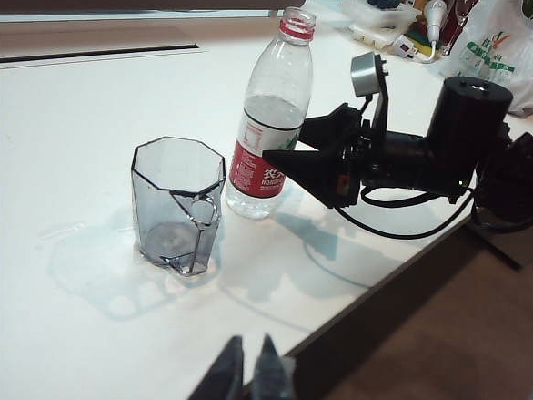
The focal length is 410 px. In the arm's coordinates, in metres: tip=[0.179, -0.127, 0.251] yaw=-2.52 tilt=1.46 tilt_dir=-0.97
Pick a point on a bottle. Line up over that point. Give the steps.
Bottle: pixel (277, 97)
Spot straight below the gripper: below the image
Error right in the image ≈ 0.007 m
Error up in the image ≈ 0.310 m
Image right, in the arm's axes = (cos(yaw), sin(yaw)) = (cos(-2.52), sin(-2.52)) = (-0.813, -0.582)
Image up, in the arm's axes = (-sin(yaw), cos(yaw)) = (0.582, -0.813)
Move = error right × image right + error up × image up = 0.007 × (-0.813, -0.582) + 0.310 × (0.582, -0.813) = (0.175, -0.256) m
New position = tip + move = (0.179, -0.127) + (0.175, -0.256) = (0.354, -0.383) m
Length of the move = √(0.175² + (-0.256)²) = 0.310 m
Lined up to begin with (within 0.02 m)? 0.310 ≥ 0.02, so no
